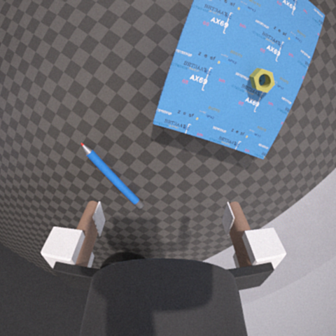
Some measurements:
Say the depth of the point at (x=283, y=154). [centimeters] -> The camera is 20.8 cm from the point at (x=283, y=154).
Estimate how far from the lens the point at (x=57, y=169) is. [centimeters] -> The depth is 21.9 cm.
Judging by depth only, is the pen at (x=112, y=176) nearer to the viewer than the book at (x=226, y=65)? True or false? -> False.
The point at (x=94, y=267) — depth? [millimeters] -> Somewhere near 377 mm.
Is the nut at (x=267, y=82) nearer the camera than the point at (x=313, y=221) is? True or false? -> True.
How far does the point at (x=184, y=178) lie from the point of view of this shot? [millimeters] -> 228 mm.
